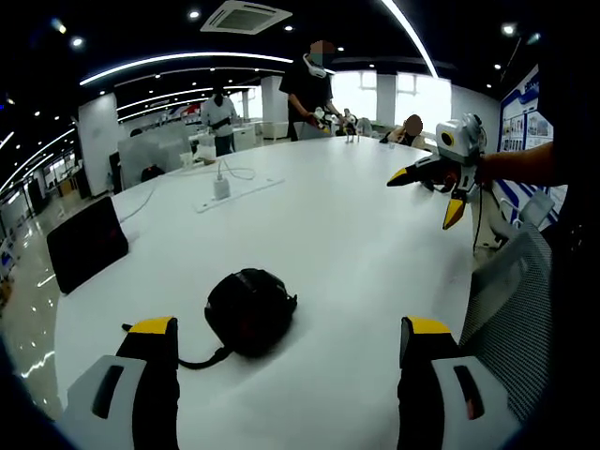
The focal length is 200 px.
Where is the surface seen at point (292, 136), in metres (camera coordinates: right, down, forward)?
(-0.023, -0.755, 1.502)

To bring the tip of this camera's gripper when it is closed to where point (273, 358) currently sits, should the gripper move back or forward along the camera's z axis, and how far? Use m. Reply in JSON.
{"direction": "forward", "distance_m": 0.074}

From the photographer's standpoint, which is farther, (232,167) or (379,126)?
(379,126)

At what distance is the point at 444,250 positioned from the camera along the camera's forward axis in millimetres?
325

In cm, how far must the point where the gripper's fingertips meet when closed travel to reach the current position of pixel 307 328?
12.6

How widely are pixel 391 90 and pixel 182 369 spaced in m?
5.794

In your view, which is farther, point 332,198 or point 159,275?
point 332,198

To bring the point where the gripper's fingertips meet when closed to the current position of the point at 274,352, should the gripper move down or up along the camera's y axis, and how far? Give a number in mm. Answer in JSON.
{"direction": "down", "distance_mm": 85}

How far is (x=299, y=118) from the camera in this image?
4.641 feet

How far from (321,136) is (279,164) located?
3.088 feet

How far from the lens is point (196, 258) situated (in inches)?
13.06

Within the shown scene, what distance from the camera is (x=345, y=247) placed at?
1.158 feet

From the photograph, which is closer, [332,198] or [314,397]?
[314,397]

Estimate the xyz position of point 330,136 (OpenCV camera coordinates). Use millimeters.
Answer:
(325, -842, 1654)

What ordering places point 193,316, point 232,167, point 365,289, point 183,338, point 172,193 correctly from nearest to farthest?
point 183,338 < point 193,316 < point 365,289 < point 172,193 < point 232,167

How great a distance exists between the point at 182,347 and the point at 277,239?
0.255 m

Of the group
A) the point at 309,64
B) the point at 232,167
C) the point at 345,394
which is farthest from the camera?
the point at 309,64

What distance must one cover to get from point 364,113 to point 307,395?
5.983m

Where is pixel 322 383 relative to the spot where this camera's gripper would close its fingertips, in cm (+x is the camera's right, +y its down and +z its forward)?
(2.7, 10.7, 4.7)

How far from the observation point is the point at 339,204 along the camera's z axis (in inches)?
19.47

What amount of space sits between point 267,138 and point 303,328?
20.260 feet

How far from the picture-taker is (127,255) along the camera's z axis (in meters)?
0.329

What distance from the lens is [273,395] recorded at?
0.152m

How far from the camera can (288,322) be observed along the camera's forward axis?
0.225m

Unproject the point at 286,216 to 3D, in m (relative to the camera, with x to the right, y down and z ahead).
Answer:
(-0.019, -0.028, 0.449)

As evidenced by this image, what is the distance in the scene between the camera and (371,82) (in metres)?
4.044

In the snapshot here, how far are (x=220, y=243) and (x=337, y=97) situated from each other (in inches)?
248.78
